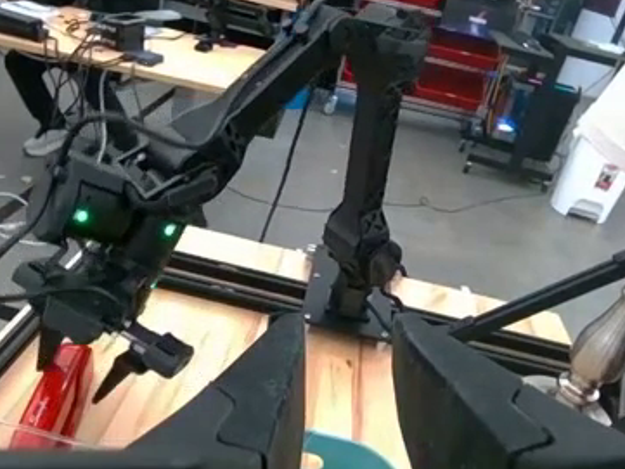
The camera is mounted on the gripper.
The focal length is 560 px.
Operator: Guess how far the stapler seen at [61, 405] is from the lens.
[A] 0.52 m [B] 0.30 m
Robot: A
Operator: How far from the camera would you say the point at [148, 0] is?
[A] 1.81 m [B] 0.87 m [C] 2.61 m [D] 1.26 m
Robot: C
Operator: I'm trying to tell which is farther from the camera, the point at [284, 144] or the point at [179, 40].
[A] the point at [284, 144] [B] the point at [179, 40]
Robot: A
Operator: Compare the depth of the point at [435, 42] and the point at [274, 364]. Which is farther?
[A] the point at [274, 364] [B] the point at [435, 42]
Robot: B
Operator: What depth does the camera see the point at [78, 172] at?
[A] 0.45 m [B] 0.26 m [C] 1.41 m [D] 0.80 m
Robot: A
Operator: Compute the depth of the point at [333, 357] in camera coordinates.
[A] 1.69 m [B] 0.74 m [C] 1.12 m
Robot: B
Operator: Based on this photo, what's the distance between the point at [274, 364] and the stapler seen at [61, 405]?
[A] 0.52 m [B] 0.36 m
Robot: A
Operator: Estimate the real-world distance between the point at [78, 172] and the point at [179, 40].
[A] 3.46 m [B] 2.20 m
Robot: B
